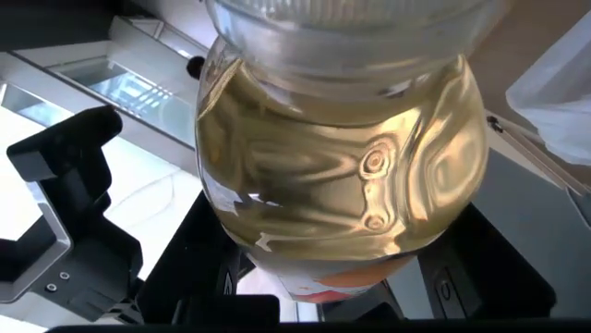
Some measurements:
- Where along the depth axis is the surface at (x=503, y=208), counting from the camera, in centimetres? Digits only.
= 126.4
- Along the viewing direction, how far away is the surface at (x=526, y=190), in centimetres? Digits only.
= 122.5
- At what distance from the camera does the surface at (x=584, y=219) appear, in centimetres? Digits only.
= 100.6
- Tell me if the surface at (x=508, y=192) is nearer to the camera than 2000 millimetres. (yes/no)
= Yes
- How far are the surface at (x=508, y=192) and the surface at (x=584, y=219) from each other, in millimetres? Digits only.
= 292
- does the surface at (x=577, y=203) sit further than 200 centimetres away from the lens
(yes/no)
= No
